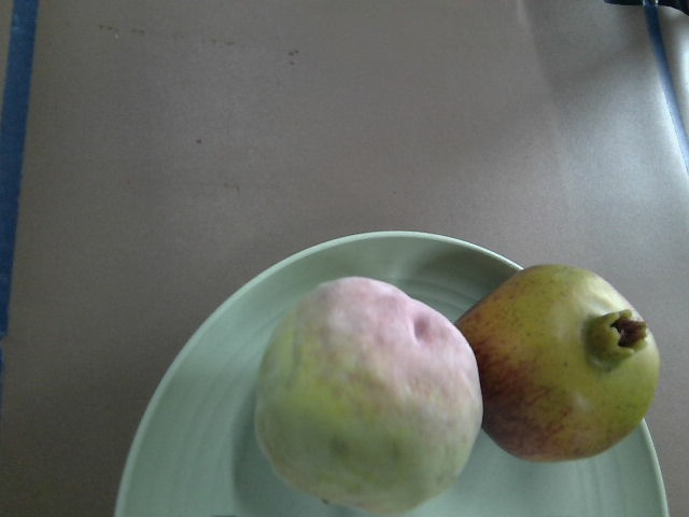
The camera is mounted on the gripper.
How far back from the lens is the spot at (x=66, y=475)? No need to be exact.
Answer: 18 cm.
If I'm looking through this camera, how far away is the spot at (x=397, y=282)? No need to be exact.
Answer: 23 cm.
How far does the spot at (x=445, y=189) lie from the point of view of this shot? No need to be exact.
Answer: 27 cm.
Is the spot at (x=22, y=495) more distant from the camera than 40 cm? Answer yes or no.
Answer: No.
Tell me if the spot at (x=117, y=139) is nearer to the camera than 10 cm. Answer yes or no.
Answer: No.
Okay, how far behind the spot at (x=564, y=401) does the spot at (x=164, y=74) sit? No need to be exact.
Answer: 7 cm.
